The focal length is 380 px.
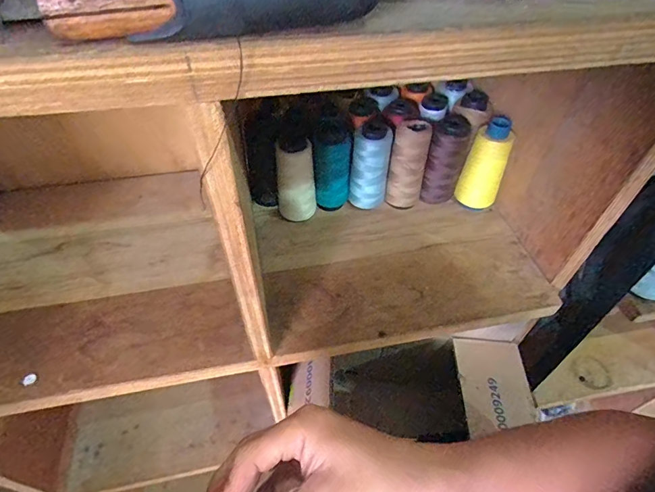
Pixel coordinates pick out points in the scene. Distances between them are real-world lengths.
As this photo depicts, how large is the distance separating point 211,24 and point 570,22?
169 mm

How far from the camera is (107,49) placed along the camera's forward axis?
0.156 m

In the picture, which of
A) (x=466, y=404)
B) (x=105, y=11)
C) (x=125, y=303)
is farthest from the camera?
(x=466, y=404)

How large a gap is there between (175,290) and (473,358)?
38.0 cm

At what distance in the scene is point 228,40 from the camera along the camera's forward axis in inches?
6.34

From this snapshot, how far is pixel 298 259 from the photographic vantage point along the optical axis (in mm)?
450

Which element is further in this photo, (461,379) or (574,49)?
(461,379)

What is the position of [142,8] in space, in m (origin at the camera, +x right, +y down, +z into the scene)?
(-0.071, -0.092, 0.148)

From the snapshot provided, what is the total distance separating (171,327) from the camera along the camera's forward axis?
15.41 inches

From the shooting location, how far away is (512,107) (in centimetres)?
43.0

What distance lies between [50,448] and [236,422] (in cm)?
25.8

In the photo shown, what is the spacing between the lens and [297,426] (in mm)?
224

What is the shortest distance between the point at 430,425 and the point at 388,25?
1.894 feet

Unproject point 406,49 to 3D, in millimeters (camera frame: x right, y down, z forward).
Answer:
(37, -91, 178)

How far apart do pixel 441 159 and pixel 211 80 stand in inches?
13.73

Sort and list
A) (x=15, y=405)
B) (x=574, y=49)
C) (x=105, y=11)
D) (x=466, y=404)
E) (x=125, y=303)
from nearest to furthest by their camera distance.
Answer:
(x=105, y=11), (x=574, y=49), (x=15, y=405), (x=125, y=303), (x=466, y=404)

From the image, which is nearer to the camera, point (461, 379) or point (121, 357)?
point (121, 357)

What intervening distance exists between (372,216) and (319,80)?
33.2 centimetres

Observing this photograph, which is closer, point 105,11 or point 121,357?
point 105,11

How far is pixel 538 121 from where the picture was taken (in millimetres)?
410

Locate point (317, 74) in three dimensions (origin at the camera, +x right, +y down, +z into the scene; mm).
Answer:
(-5, -80, 178)

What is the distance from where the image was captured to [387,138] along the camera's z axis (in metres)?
0.436

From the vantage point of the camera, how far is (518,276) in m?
0.444
